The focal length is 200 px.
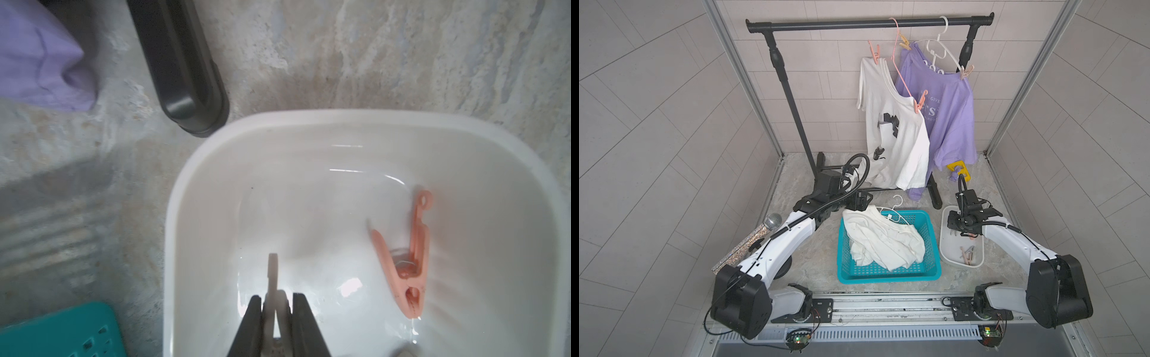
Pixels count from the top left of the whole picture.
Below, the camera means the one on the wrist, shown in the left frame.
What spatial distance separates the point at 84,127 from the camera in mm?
165

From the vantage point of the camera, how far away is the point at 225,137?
3.40 inches

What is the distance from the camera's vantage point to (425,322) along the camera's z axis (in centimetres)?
13.6

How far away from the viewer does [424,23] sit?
139mm

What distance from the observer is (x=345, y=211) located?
0.473 feet

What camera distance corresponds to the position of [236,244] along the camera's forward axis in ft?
0.500

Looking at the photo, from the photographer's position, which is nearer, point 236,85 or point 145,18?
point 145,18

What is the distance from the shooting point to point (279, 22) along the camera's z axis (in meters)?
0.147

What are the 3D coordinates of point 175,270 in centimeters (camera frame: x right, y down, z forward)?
(-4.8, 3.6, 9.4)

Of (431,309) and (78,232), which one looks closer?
(431,309)

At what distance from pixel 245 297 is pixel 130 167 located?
0.439ft

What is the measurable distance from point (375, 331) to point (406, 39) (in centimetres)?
19.5

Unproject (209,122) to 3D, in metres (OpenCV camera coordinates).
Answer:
(-0.046, -0.043, 0.138)

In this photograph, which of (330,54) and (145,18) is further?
(330,54)

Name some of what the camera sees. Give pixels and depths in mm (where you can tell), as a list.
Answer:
- salmon-pink clothespin (408, 263): 136 mm
- white tray (340, 117)
- pale clothespin (273, 278): 99 mm

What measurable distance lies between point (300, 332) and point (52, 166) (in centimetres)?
23.2

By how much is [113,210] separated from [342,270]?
0.617 feet

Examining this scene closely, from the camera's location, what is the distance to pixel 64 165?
16.8 cm
